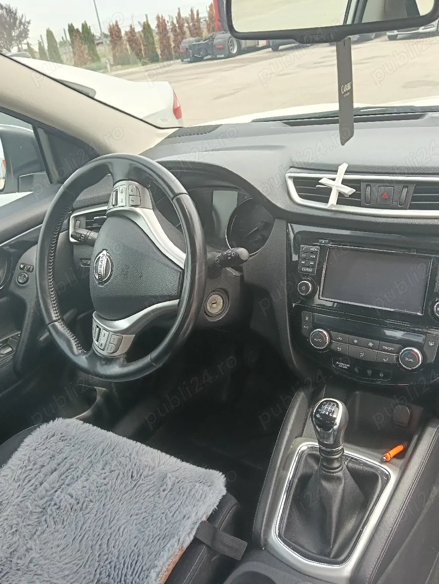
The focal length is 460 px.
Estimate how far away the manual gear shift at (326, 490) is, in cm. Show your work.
Endpoints: (344, 404), (299, 554)
True span ≈ 21.8 cm
Apparent span = √((344 − 299)² + (554 − 404)²) = 157 px
Distance from the camera = focal length × true span ÷ apparent span = 460 × 21.8 ÷ 157 = 63.9 cm
